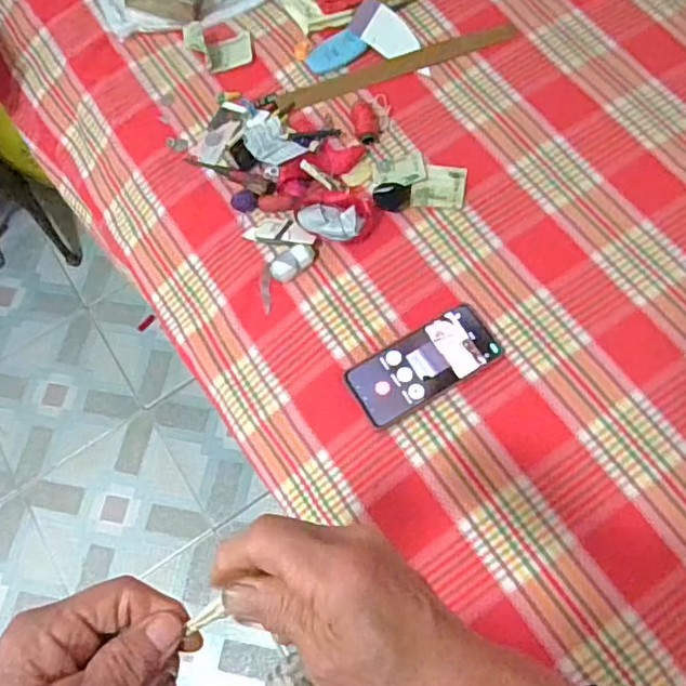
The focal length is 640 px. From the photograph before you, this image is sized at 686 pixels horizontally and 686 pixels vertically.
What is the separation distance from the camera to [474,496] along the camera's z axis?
2.144 feet

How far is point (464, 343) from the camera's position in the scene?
27.77 inches

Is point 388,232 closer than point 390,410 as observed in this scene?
No

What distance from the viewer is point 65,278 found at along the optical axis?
1.589 meters

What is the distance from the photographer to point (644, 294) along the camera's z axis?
2.355 ft

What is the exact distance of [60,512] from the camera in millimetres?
1359

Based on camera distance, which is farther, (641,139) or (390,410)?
(641,139)

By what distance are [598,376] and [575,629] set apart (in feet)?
0.834

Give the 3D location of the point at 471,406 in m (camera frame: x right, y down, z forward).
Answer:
(0.137, 0.068, 0.688)

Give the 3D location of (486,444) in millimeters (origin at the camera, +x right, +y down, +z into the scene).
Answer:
(149, 105, 669)

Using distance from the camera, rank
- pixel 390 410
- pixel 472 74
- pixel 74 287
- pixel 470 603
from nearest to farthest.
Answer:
1. pixel 470 603
2. pixel 390 410
3. pixel 472 74
4. pixel 74 287

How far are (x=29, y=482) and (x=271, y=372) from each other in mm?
916

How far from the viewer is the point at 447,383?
27.33 inches

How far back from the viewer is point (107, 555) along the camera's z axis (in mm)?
1320

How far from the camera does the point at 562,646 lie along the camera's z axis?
58.5cm

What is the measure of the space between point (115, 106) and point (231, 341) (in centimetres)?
38.2

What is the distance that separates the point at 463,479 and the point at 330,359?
193 millimetres

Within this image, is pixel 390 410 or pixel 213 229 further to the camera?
pixel 213 229

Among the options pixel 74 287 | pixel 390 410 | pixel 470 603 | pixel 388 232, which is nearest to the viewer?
pixel 470 603

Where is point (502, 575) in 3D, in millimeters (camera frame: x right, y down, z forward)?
(154, 224, 619)

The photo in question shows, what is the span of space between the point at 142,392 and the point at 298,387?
2.702ft

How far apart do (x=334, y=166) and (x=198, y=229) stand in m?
0.187

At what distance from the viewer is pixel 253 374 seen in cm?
74.7
